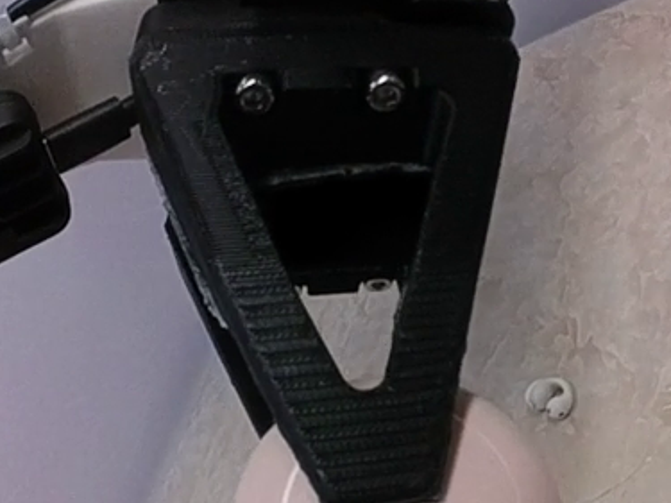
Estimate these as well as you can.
Estimate how far point 632,136 lies from point 237,471 in the physical scene.
(A) 95.4 centimeters
(B) 9.4 centimeters
(C) 44.1 centimeters
(D) 20.4 centimeters
(C) 44.1 centimeters
Give me the direct distance from point 458,165 to point 423,473.
(A) 8.2 centimeters
(B) 4.6 centimeters
(B) 4.6 centimeters
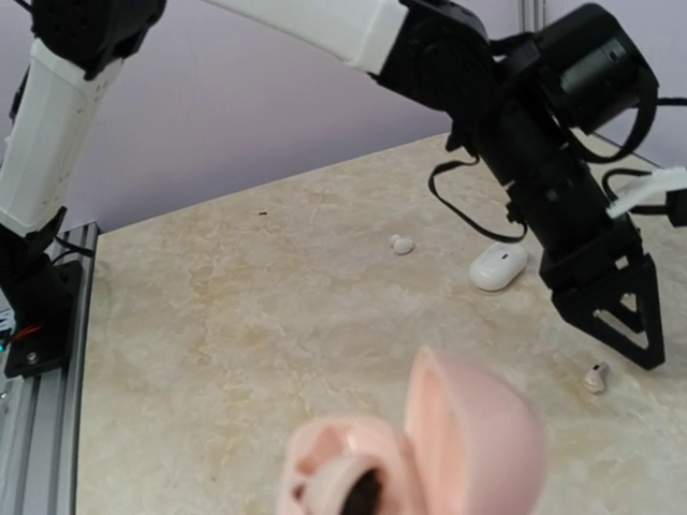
Estimate how far point 196,495 lies from point 633,25 in the physical scene.
(A) 73.8 centimeters
(B) 147.5 centimeters
(A) 73.8 centimeters
Give me the direct distance from point 287,325 to point 176,218.
(A) 31.0 centimeters
(B) 119.7 centimeters
(C) 15.8 centimeters
(D) 60.9 centimeters
(A) 31.0 centimeters
